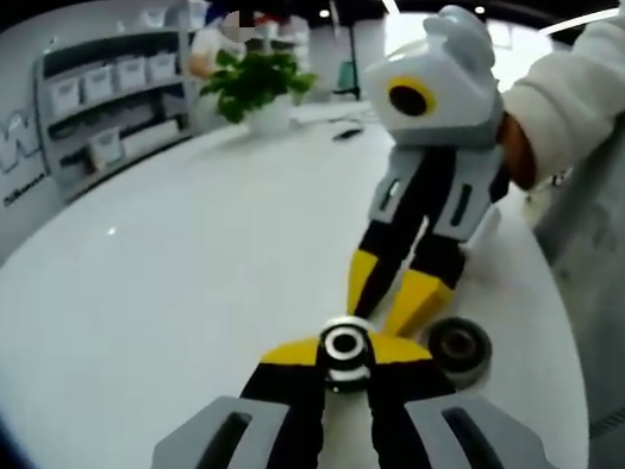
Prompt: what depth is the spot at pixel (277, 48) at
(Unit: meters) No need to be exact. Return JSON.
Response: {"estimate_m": 3.2}

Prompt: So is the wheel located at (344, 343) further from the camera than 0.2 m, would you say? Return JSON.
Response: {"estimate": false}

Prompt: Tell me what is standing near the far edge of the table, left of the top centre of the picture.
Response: It is a leafy green plant in a white pot.

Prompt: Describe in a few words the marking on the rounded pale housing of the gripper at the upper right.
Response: A yellow ring around a dark circle

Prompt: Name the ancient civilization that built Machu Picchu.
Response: Machu Picchu was built by the Inca civilization.

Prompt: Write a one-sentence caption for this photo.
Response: Two grippers with yellow-tipped fingers meet around a small ring-shaped part on a white table.

